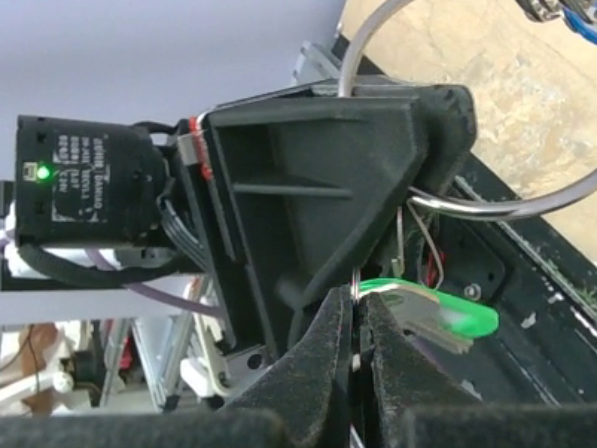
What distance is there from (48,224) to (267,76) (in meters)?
0.49

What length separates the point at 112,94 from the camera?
2.128ft

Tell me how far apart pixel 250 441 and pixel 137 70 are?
25.64 inches

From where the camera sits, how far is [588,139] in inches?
14.65

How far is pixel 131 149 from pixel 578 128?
0.29m

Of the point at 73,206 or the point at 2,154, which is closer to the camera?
the point at 73,206

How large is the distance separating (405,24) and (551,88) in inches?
7.43

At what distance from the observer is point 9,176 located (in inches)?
26.28

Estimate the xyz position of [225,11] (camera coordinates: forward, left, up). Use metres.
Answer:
(0.628, 0.075, 0.223)

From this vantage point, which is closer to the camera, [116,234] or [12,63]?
[116,234]

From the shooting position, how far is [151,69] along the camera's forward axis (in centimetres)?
64.5

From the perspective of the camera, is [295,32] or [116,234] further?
[295,32]

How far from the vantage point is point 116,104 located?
2.158ft

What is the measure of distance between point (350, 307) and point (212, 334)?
2.445ft

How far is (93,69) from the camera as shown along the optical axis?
0.62 metres

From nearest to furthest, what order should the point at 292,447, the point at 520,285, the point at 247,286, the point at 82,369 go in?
the point at 292,447 → the point at 247,286 → the point at 520,285 → the point at 82,369

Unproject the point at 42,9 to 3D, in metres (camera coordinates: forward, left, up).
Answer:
(0.571, 0.235, 0.198)

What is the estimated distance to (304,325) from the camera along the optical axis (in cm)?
18.5

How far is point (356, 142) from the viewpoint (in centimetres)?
14.2

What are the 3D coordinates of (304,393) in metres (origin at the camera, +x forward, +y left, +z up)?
(0.079, -0.001, -0.023)

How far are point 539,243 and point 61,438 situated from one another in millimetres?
415

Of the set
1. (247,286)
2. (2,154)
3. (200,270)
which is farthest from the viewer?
(2,154)

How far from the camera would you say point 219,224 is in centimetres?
19.7
